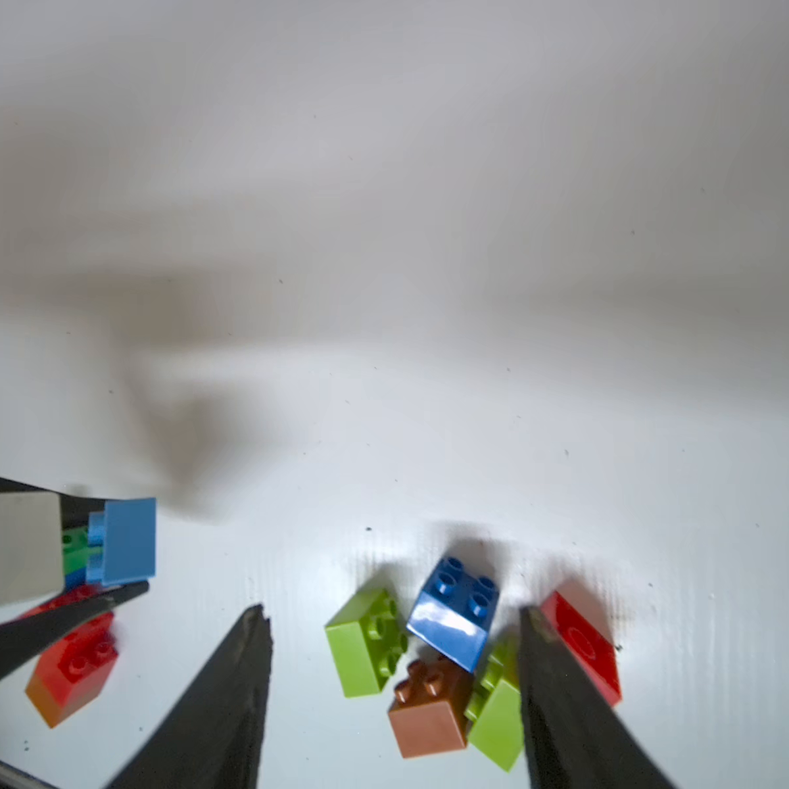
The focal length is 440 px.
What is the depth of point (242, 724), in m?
0.080
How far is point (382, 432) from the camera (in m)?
0.222
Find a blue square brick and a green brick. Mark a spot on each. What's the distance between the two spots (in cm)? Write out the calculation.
Blue square brick: pixel (454, 609), depth: about 18.0 cm
Green brick: pixel (366, 634), depth: about 19.9 cm
Offset in the image plane: about 4.1 cm
Depth offset = 19.9 - 18.0 = 1.9 cm
Distance = sqrt(offset in the image plane^2 + depth offset^2) = sqrt(4.1^2 + 1.9^2) = 4.5 cm
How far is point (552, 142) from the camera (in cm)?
19.1
